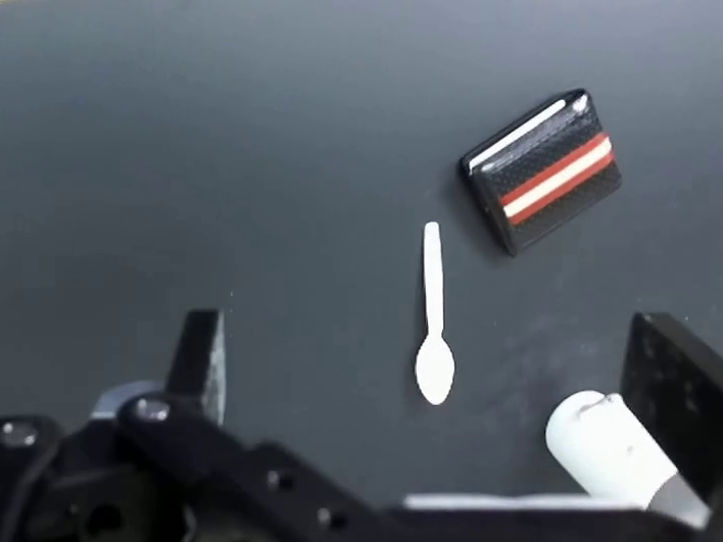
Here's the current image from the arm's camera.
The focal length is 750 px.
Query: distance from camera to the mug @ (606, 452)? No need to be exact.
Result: ~61 cm
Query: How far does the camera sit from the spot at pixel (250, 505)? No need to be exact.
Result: ~9 cm
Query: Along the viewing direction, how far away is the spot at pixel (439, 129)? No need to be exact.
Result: ~56 cm
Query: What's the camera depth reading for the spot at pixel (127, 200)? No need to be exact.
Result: ~50 cm
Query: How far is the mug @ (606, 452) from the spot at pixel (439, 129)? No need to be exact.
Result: ~29 cm
